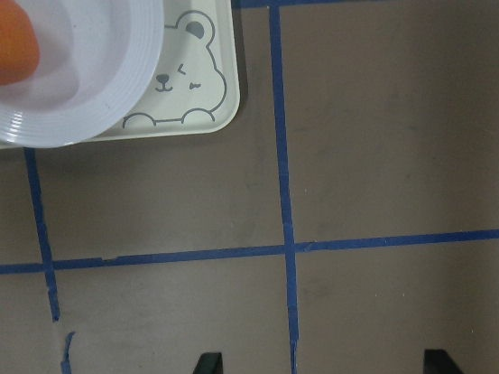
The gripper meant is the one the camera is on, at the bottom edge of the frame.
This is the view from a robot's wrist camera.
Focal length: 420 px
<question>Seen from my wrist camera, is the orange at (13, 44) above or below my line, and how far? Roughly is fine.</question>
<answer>Up by 19 centimetres</answer>
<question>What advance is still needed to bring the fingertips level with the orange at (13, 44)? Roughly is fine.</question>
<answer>21 centimetres</answer>
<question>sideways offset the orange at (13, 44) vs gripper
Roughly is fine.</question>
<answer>Left by 25 centimetres</answer>
